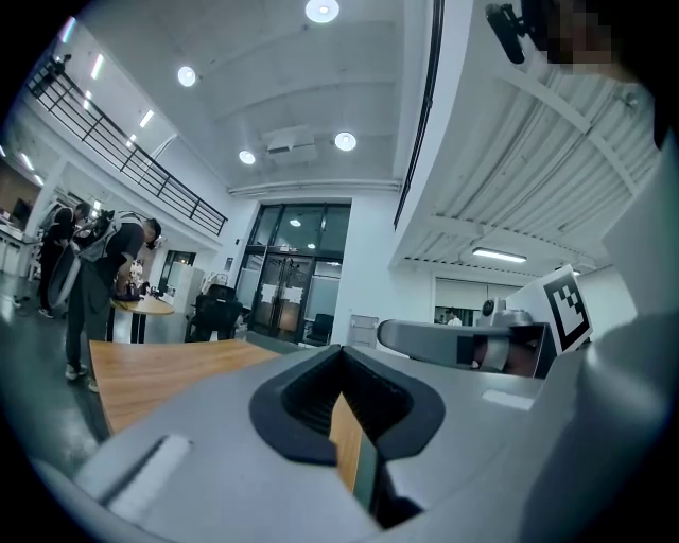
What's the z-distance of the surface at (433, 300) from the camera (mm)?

I'd estimate 3520 millimeters.

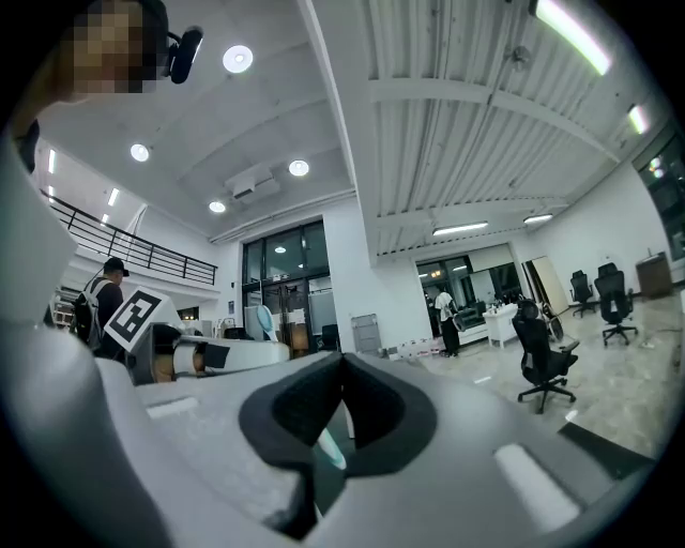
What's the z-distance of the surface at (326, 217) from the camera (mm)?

I'd estimate 5107 millimeters.

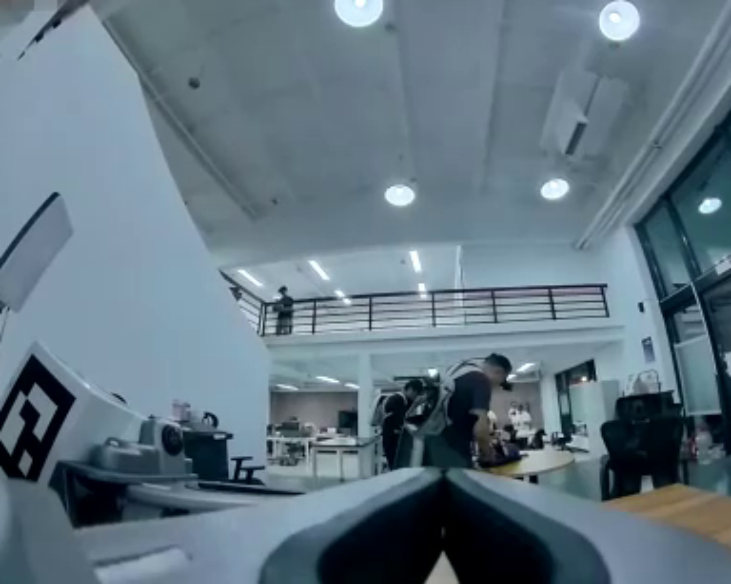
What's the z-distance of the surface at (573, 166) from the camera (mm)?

I'd estimate 4593 millimeters.

